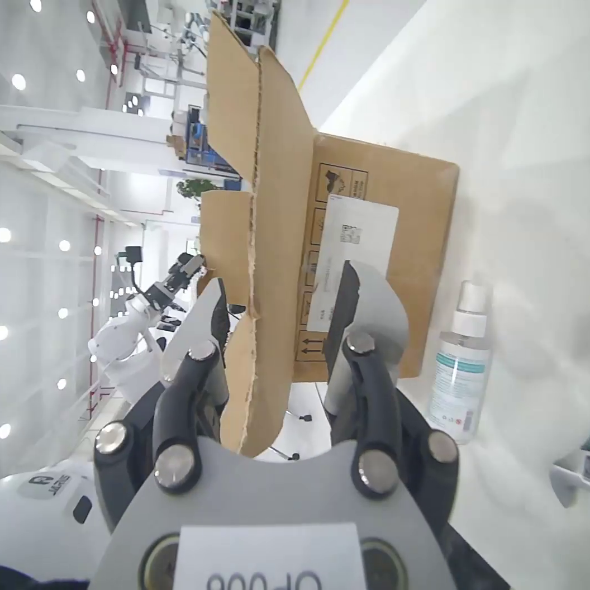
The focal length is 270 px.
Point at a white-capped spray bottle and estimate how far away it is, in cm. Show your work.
Pixel: (461, 369)
Edges: (436, 358), (489, 366)
Span in pixels = sqrt((489 - 436)^2 + (366 - 358)^2) = 54 px
Real span ≈ 4.3 cm
Depth = focal length * real span / span in pixels = 270 * 4.3 / 54 = 21.5 cm
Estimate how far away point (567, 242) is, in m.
0.167
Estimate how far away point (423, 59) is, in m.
0.303
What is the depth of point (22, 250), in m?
4.995
